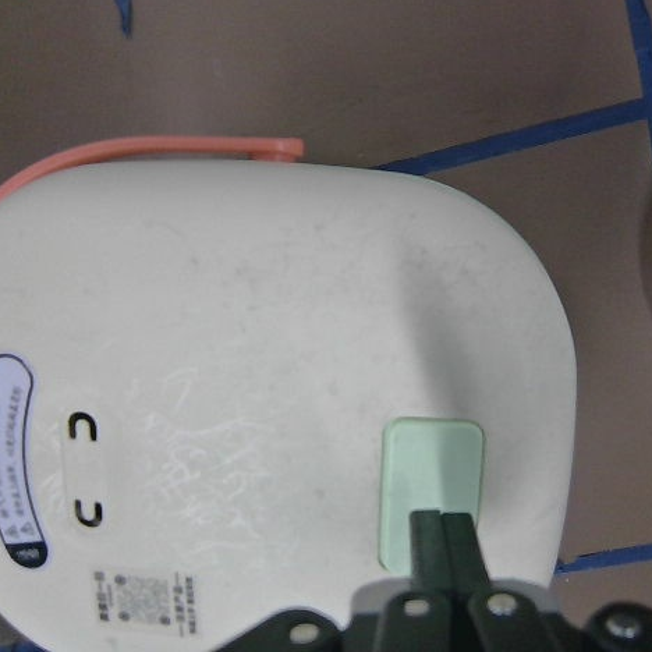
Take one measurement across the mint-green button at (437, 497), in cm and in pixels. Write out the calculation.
Actual size ≈ 2.6 cm
Opposite edges: (381, 495), (479, 499)
Size in pixels = sqrt((479 - 381)^2 + (499 - 495)^2) = 98 px
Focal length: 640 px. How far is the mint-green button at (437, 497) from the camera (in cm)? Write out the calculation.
Depth = focal length * actual size / size in pixels = 640 * 2.6 / 98 = 17.0 cm
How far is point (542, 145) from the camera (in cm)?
32.3
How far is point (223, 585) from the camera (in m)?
0.180
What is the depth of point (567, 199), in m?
0.328
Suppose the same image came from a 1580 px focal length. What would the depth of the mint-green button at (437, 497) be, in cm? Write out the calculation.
Depth = focal length * actual size / size in pixels = 1580 * 2.6 / 98 = 41.9 cm
